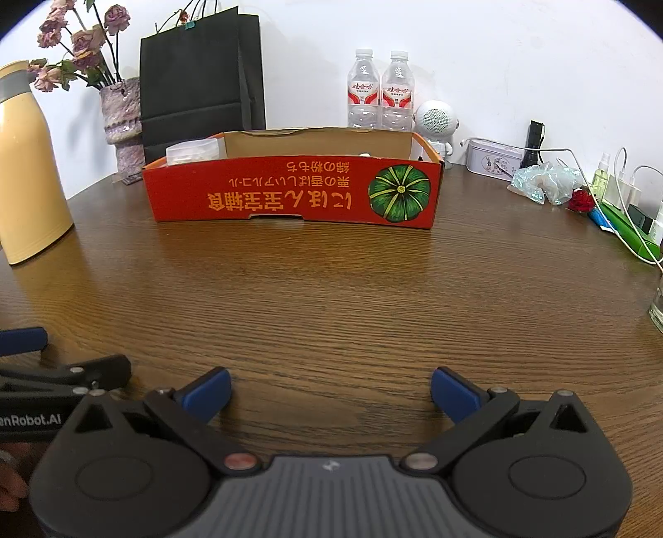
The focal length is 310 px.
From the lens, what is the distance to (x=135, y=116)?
1.597 feet

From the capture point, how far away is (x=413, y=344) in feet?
0.580

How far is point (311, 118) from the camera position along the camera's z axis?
0.564m

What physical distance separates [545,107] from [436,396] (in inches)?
26.63

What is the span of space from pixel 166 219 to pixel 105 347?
0.666 ft

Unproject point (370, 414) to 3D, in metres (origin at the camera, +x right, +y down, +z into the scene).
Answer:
(0.018, 0.057, 0.141)

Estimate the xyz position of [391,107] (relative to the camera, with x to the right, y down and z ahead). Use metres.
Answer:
(0.106, -0.344, 0.477)

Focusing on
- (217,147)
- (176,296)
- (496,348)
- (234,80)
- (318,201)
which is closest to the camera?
(496,348)

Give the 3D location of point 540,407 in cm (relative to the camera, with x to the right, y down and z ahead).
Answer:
(6.2, 3.3, 7.3)

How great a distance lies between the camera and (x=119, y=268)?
24.6 centimetres

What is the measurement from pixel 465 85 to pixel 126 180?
0.735 metres

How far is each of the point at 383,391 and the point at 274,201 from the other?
220 mm

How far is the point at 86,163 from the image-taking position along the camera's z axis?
65.7 centimetres

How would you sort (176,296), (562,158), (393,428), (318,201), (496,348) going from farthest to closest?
(562,158) > (318,201) > (176,296) > (496,348) > (393,428)

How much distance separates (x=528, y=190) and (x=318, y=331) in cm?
43.9

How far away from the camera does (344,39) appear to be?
1.462 feet

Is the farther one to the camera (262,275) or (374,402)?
(262,275)

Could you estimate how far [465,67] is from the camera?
441mm

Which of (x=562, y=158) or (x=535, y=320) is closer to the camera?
(x=535, y=320)

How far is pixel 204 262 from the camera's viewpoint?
248mm

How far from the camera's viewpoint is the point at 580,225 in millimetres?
350

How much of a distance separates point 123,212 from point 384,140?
1.373 feet

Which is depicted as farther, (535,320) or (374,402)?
(535,320)
